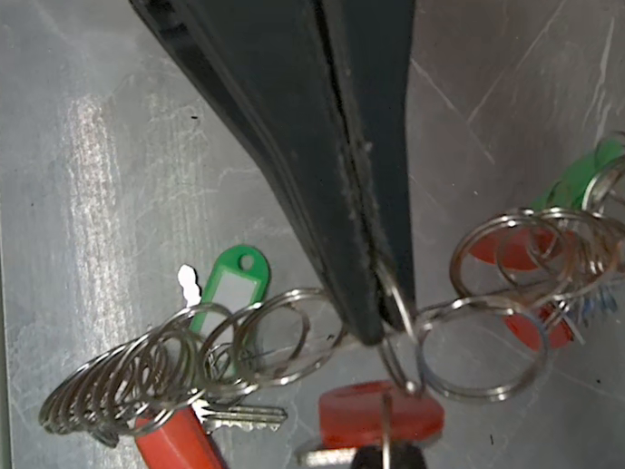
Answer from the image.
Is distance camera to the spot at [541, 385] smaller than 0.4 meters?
Yep.
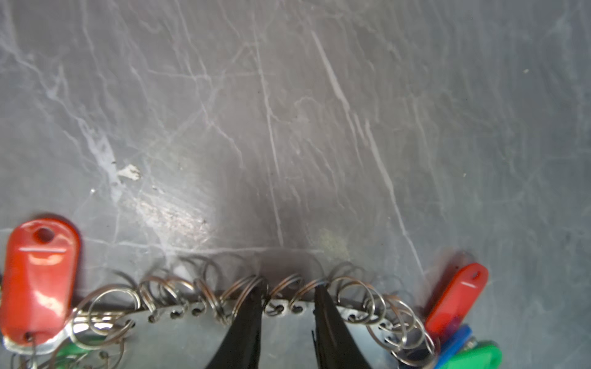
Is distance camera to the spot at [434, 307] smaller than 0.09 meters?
Nope.
